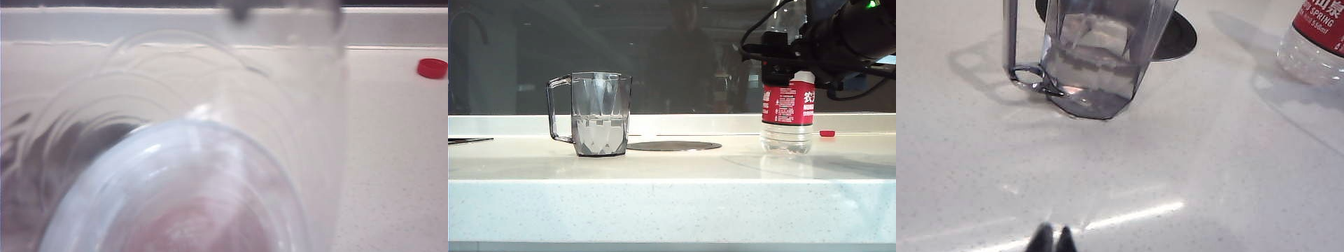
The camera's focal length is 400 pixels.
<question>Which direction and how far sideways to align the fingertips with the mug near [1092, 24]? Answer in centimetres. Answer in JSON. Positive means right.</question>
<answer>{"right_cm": 0.6}</answer>
